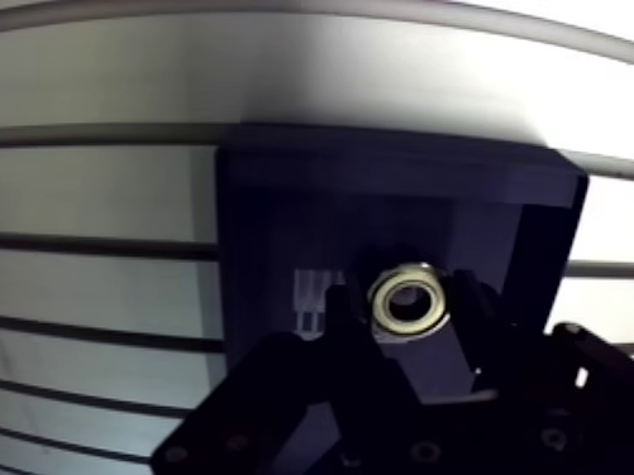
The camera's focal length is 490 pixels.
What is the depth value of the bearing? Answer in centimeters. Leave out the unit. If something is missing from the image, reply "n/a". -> 18.4
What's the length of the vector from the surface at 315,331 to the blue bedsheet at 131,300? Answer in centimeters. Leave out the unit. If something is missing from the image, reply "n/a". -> n/a
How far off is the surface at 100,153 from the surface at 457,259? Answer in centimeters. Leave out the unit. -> 14.9
